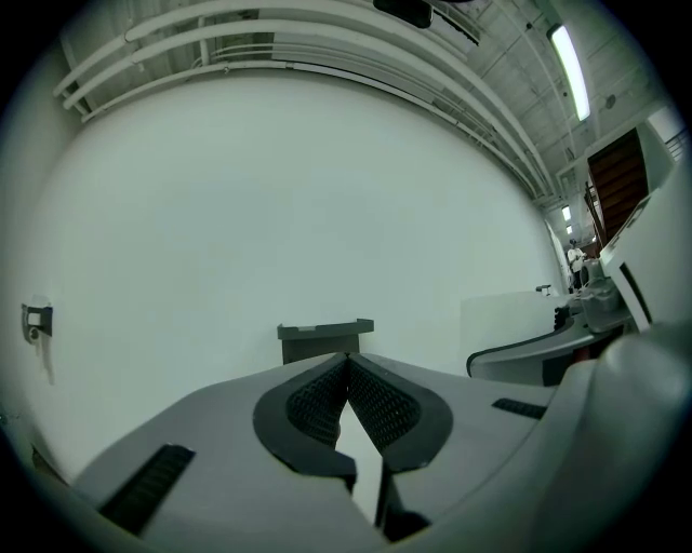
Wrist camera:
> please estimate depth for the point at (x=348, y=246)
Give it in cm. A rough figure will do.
It's roughly 40 centimeters from the lens.
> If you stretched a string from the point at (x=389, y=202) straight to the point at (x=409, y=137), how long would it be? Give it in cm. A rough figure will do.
Straight line: 50 centimeters.
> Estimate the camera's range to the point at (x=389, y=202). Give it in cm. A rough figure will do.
About 47 centimeters.
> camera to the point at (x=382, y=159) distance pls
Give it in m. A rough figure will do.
Somewhere near 0.51 meters.
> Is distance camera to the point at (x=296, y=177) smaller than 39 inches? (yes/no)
yes
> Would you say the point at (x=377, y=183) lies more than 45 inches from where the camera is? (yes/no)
no
